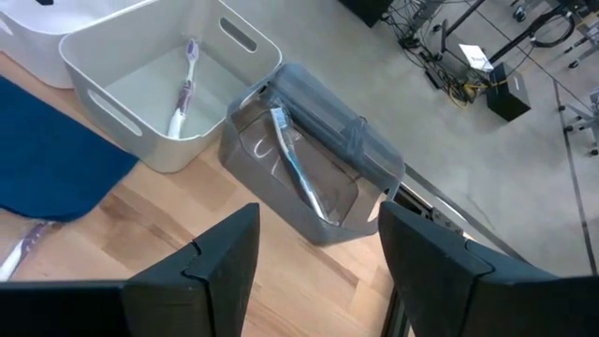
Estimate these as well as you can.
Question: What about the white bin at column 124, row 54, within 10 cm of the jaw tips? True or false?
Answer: false

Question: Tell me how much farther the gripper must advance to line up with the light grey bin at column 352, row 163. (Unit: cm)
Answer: 30.9 cm

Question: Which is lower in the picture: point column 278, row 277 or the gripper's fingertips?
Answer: point column 278, row 277

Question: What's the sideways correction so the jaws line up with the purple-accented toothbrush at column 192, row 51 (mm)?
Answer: left: 150 mm

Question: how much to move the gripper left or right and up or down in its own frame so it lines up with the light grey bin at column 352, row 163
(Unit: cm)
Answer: right: 6.5 cm and down: 9.2 cm

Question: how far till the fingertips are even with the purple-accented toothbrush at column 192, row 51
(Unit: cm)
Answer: 32.8 cm

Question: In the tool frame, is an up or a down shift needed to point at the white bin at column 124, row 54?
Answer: up

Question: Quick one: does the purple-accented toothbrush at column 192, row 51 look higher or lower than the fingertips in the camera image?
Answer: higher

